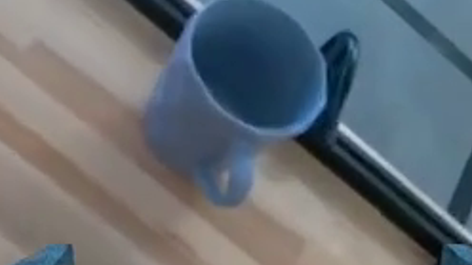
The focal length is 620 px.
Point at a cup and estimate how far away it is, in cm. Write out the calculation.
Position in the image: (238, 96)
Opposite edges: (171, 168), (293, 19)
Apparent size = sqrt((293 - 171)^2 + (168 - 19)^2) = 193 px
True size: about 11.8 cm
Depth = focal length * true size / apparent size = 620 * 11.8 / 193 = 37.9 cm
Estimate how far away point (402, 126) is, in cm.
168.8
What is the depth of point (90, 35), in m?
0.420
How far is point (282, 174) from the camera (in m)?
0.445
